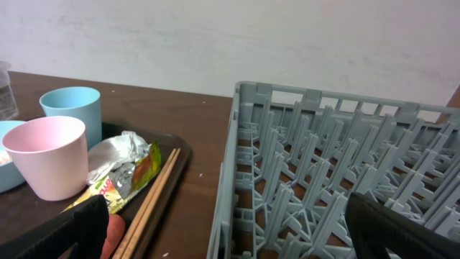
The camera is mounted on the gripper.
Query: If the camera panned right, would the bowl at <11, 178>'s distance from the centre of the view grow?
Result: yes
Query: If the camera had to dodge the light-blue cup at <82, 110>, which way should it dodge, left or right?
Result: right
